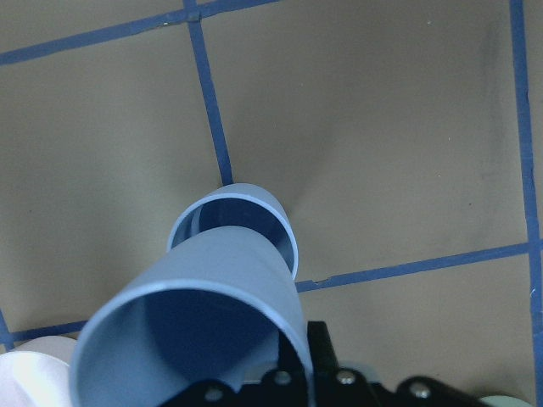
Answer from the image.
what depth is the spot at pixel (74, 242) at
13.8 inches

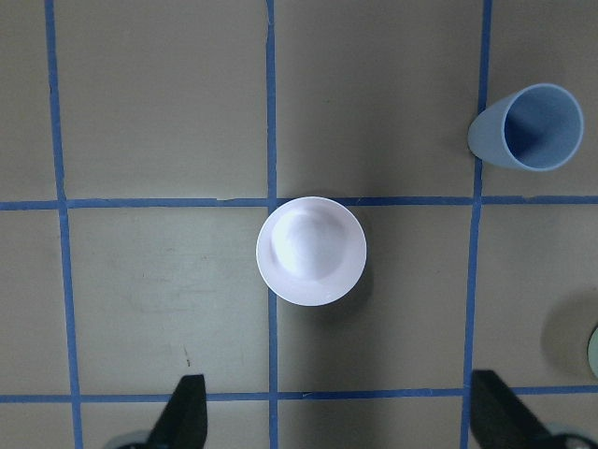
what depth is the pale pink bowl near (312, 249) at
20.2 inches

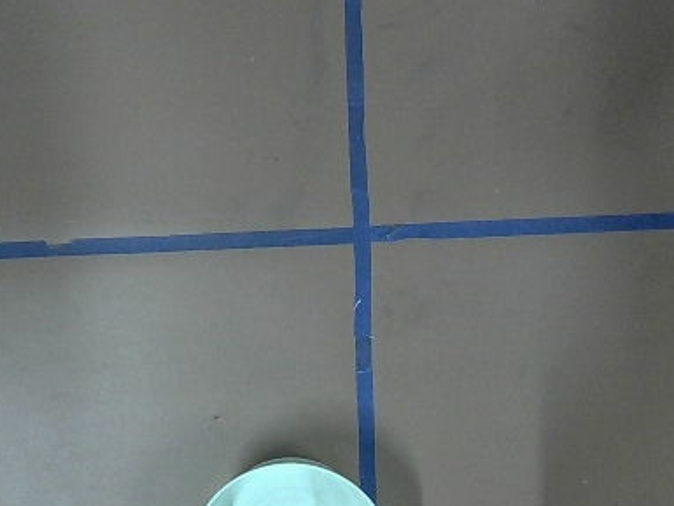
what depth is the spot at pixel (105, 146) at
19.1 inches

